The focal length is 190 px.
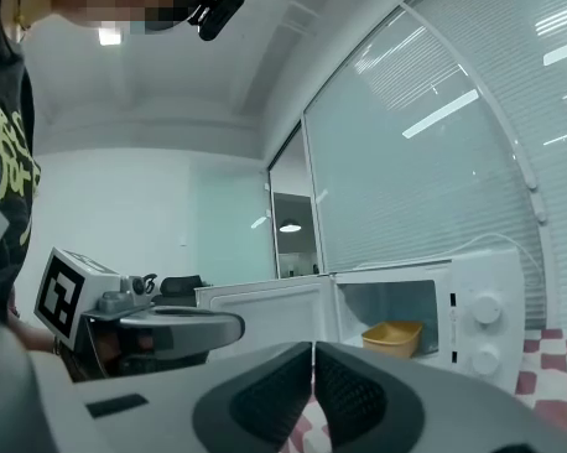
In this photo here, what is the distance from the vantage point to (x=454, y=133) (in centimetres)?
48.9

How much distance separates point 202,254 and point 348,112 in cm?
175.1

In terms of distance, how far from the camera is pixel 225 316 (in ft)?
0.434

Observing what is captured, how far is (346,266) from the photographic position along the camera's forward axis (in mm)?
1010

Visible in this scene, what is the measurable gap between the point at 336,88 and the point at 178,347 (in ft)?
5.292

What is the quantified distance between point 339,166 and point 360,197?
0.287 m

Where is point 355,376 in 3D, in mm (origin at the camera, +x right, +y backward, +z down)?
(30, -62, 66)

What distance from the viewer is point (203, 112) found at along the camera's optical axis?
2.548 meters

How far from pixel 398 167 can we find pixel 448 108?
0.332 metres

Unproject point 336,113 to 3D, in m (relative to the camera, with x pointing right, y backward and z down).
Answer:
(0.340, -1.182, -0.799)

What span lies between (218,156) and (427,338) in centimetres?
259.9

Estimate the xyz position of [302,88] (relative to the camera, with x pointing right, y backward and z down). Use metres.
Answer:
(0.146, -1.653, -1.369)

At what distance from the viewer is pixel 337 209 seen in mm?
1114

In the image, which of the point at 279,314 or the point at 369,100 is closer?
the point at 279,314

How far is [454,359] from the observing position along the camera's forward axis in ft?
0.607

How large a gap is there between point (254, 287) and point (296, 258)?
1.674m

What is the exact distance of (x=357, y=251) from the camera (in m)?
0.935

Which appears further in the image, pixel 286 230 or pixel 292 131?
pixel 286 230

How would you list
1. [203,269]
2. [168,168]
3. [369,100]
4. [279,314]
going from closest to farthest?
1. [279,314]
2. [369,100]
3. [203,269]
4. [168,168]

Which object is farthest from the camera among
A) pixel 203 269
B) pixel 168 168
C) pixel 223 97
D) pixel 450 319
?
pixel 223 97

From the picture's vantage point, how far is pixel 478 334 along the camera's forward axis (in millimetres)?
147

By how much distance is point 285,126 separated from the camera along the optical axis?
194.0 cm

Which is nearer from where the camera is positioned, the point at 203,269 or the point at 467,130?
the point at 467,130
